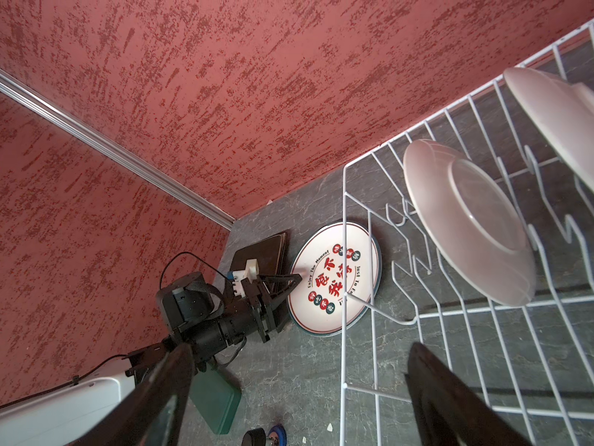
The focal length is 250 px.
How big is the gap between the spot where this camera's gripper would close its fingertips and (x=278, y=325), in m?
0.410

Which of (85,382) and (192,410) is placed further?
(192,410)

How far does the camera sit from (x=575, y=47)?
1.134ft

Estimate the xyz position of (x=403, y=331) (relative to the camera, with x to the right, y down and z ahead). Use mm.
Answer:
(142, 135, 338)

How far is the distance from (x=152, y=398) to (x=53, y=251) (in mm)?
755

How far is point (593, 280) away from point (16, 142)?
104.0 centimetres

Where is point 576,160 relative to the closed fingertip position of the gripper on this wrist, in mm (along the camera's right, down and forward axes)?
(162, -82, 48)

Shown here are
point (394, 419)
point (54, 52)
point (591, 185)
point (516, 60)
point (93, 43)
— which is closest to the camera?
point (591, 185)

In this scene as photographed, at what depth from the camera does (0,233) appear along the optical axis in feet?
1.788

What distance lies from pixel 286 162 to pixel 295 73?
23.2 centimetres

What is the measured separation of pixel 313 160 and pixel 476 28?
0.376 meters

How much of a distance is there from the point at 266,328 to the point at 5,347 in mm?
555

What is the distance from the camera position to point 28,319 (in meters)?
0.544

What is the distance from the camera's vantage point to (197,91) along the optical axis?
1.757ft

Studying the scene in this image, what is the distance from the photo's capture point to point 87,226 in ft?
2.154

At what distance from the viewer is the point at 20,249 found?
1.844 ft

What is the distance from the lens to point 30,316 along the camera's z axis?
21.61 inches

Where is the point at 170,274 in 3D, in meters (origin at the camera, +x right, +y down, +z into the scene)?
(-0.392, 0.149, 0.776)

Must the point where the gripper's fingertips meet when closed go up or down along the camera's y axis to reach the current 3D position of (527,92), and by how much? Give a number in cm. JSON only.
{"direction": "up", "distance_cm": 13.3}

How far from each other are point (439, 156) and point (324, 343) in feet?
1.026

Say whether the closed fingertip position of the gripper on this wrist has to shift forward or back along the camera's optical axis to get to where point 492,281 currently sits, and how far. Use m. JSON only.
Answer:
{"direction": "forward", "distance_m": 0.114}

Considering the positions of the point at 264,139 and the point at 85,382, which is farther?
the point at 264,139

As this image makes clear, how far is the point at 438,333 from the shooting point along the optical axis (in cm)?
30.8

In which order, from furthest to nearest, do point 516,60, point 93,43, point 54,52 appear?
point 54,52, point 93,43, point 516,60

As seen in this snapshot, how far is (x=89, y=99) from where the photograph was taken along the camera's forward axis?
0.608 meters

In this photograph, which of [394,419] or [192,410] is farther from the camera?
[192,410]

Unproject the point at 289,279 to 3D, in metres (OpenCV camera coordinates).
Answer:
(-0.015, 0.097, 0.465)
